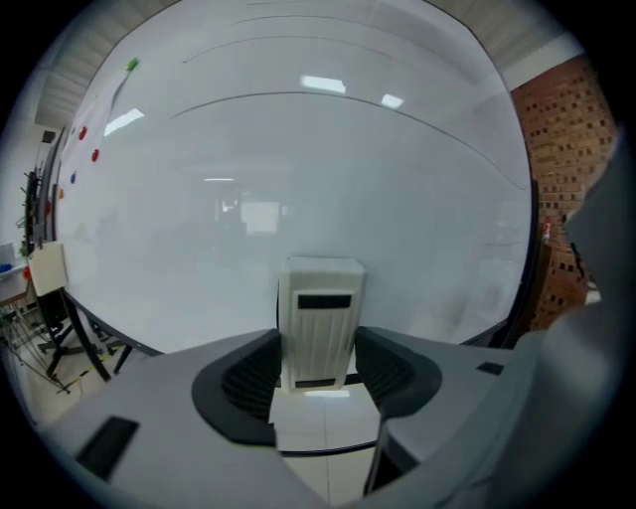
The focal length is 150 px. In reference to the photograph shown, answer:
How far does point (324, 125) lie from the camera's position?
119 mm

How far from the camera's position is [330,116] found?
11.8 cm

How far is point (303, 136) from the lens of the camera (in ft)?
0.392

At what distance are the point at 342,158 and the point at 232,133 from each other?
4.29 inches

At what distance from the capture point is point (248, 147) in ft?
0.377

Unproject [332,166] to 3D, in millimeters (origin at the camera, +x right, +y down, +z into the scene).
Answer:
(14, -82, 129)

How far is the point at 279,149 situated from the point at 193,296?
0.176m

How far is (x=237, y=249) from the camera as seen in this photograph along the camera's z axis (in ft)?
0.435

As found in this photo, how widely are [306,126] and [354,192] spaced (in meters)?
0.079

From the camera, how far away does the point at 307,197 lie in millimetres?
132

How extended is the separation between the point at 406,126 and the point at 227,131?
19.2 centimetres

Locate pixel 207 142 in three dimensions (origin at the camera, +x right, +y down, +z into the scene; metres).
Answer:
(-0.107, -0.107, 0.105)

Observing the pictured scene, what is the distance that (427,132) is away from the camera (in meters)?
0.130

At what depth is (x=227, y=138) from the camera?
10.9 centimetres

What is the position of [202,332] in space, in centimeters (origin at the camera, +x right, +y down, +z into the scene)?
(-13.9, 9.6, 14.1)

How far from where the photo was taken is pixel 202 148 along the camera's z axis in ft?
0.348
